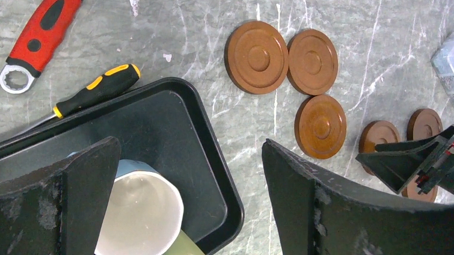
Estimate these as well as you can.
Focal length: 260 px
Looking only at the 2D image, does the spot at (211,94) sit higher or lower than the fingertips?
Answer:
Higher
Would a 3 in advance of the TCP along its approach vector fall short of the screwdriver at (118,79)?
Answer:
Yep
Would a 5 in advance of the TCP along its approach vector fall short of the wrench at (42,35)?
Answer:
Yep
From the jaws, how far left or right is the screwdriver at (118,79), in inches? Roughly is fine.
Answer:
3 in to the left
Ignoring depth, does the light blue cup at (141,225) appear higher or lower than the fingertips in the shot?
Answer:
Lower
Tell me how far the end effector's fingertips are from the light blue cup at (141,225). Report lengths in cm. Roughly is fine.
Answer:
16 cm
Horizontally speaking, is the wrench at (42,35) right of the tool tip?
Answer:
Nope
